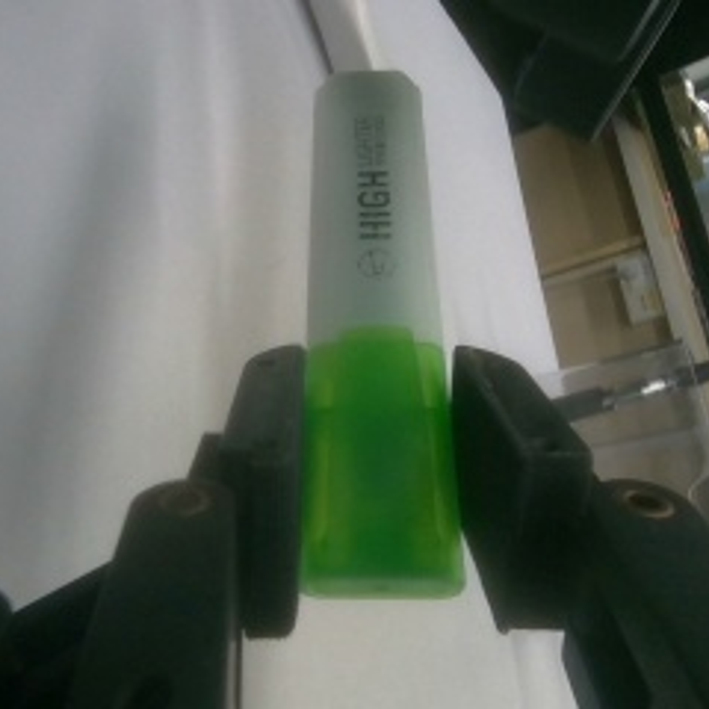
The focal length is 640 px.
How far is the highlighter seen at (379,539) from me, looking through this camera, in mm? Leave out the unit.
78
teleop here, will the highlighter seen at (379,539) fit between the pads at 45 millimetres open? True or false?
True
